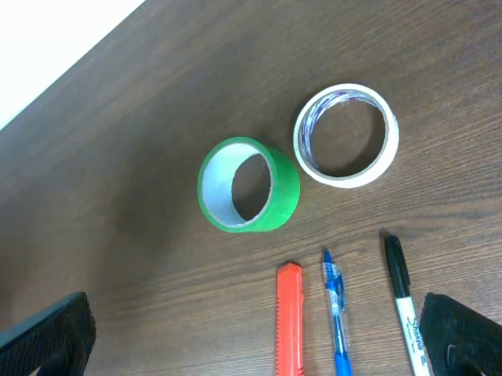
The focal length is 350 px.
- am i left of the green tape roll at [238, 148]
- no
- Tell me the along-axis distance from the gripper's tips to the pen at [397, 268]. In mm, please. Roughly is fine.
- 158 millimeters
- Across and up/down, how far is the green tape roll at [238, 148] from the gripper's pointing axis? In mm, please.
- left 23 millimeters; down 38 millimeters
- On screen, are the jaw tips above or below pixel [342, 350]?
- above
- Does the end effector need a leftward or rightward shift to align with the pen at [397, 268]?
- right
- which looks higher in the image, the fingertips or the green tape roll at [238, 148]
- the green tape roll at [238, 148]
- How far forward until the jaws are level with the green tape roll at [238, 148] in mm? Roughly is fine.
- 252 millimeters
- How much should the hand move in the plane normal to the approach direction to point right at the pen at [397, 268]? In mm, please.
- right 111 millimeters; down 110 millimeters
